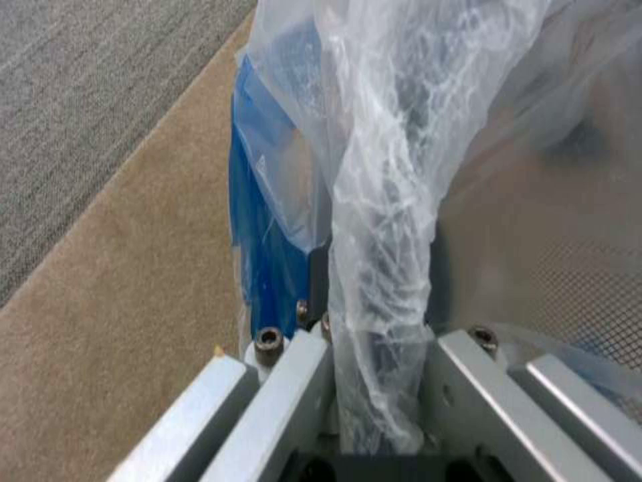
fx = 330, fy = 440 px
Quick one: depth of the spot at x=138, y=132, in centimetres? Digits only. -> 49.2
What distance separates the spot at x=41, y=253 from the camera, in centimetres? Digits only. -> 40.8
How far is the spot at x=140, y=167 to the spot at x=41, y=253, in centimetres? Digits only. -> 14.3
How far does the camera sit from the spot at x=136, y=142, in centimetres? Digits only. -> 48.5
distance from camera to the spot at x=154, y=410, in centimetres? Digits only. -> 35.4
